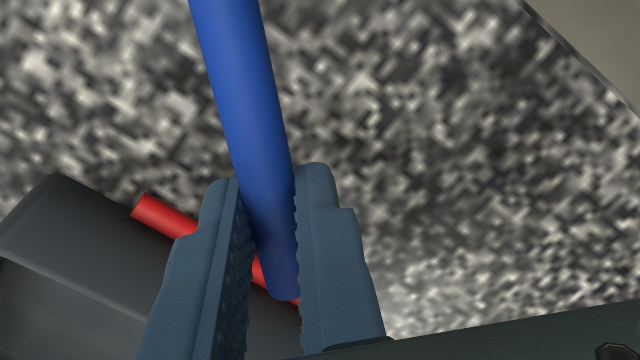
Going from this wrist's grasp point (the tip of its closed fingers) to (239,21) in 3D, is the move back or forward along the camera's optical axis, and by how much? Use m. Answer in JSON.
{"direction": "back", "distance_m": 0.040}

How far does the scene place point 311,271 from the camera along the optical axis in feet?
0.332

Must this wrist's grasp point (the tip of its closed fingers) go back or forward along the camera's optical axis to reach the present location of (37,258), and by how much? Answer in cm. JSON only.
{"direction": "forward", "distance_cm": 7.1}

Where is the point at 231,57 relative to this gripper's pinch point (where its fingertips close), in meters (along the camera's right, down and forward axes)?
(-0.007, -0.034, -0.037)

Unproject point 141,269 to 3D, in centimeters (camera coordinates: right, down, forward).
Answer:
(-9.3, 4.7, 25.9)

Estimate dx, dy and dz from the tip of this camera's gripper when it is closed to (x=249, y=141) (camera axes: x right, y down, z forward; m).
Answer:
(-0.004, -0.015, -0.026)

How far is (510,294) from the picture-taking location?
344mm

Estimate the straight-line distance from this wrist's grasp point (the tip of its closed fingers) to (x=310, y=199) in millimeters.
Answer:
28

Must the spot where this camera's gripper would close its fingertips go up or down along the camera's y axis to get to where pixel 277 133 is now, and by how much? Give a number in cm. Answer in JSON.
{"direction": "up", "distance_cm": 1.8}

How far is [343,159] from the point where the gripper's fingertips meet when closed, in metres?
0.141

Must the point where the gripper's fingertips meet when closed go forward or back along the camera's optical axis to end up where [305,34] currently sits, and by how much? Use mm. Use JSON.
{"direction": "forward", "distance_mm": 103}

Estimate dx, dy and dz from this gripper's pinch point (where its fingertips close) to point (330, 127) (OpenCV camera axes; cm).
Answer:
(2.0, -3.5, 12.7)

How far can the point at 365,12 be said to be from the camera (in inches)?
9.93

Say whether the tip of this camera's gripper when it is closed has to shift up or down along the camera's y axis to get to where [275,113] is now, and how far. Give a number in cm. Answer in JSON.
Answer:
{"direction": "up", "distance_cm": 2.3}

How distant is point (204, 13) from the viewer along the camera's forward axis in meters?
0.111

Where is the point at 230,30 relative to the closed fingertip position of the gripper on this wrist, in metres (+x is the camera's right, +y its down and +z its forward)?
(-0.006, -0.039, -0.040)

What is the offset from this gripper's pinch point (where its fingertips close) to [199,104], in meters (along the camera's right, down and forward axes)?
(-0.051, -0.046, 0.116)

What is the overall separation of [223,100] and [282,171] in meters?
0.025

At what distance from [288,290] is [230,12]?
0.081 metres
